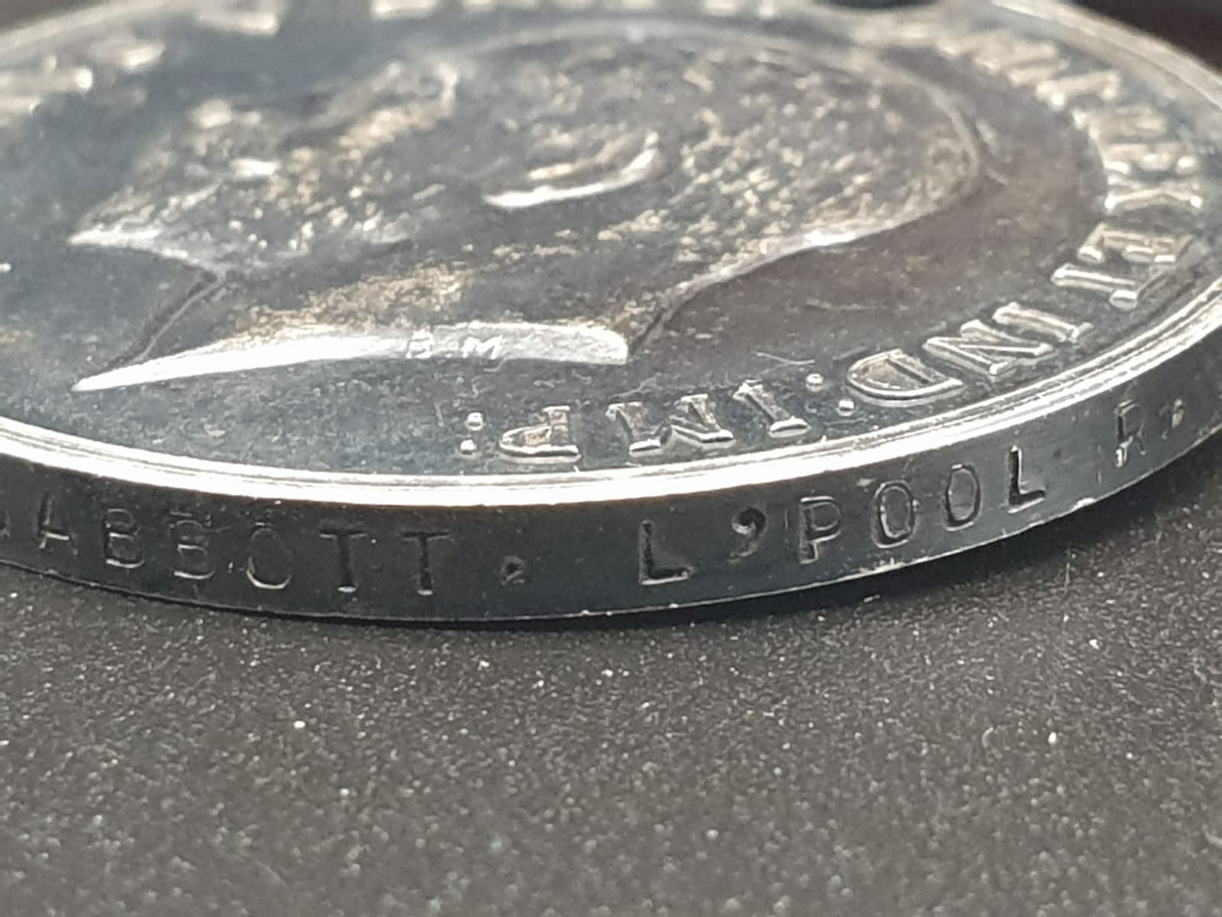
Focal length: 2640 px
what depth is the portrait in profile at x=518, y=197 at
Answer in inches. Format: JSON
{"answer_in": 2.4}
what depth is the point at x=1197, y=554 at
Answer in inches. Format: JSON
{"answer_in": 2.1}
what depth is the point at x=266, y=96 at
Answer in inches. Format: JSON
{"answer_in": 2.7}
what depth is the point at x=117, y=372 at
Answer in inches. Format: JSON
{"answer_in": 2.2}
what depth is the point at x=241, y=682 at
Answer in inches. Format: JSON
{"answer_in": 2.0}
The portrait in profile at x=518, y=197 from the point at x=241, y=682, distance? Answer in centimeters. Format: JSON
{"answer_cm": 1.5}
